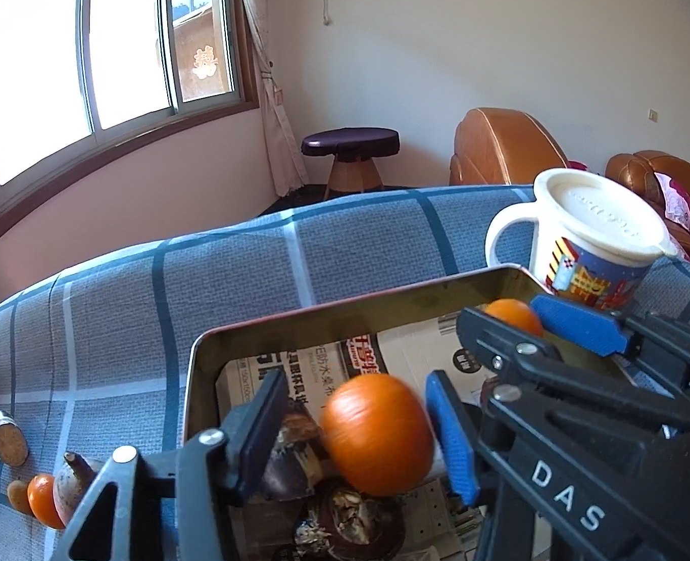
Would you say point [277, 93] lies more than 4 m from where the camera is? (yes/no)
no
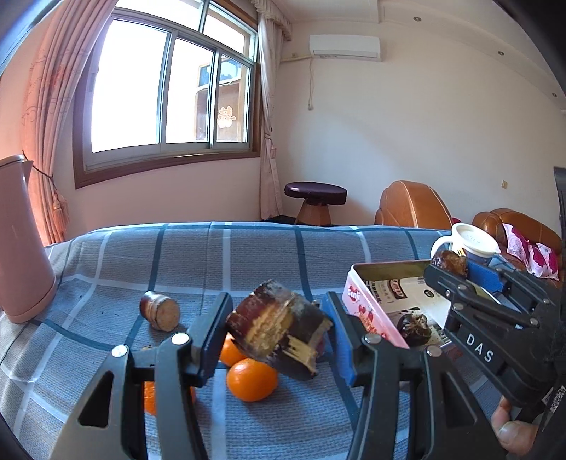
Would you say point [236, 193] lies more than 0.91 m from where the camera is? (yes/no)
yes
